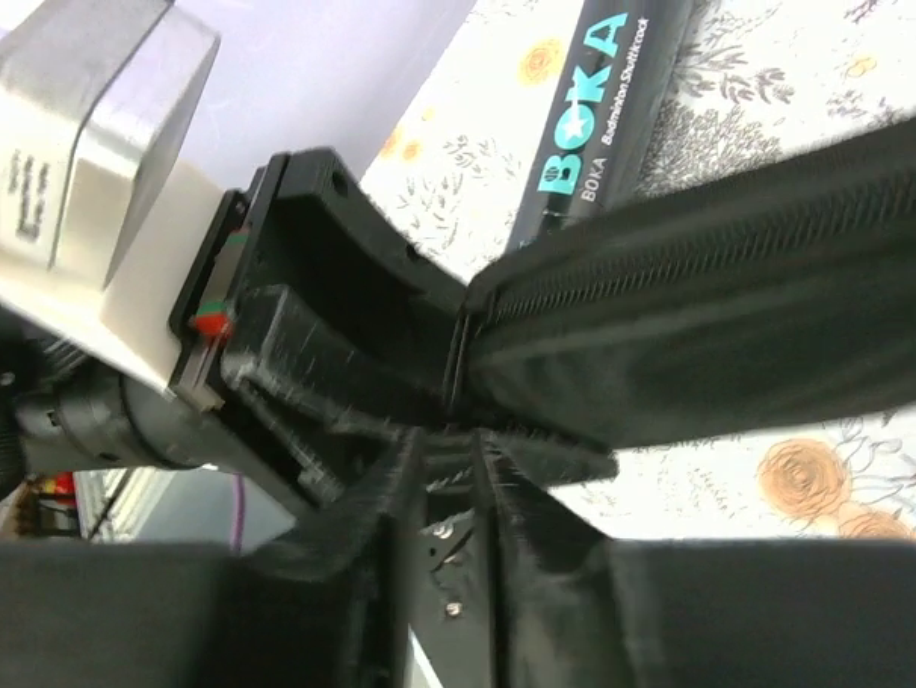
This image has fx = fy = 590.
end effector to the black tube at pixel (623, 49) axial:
286 millimetres
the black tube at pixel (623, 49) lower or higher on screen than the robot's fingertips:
higher
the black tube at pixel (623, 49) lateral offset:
105 millimetres to the right
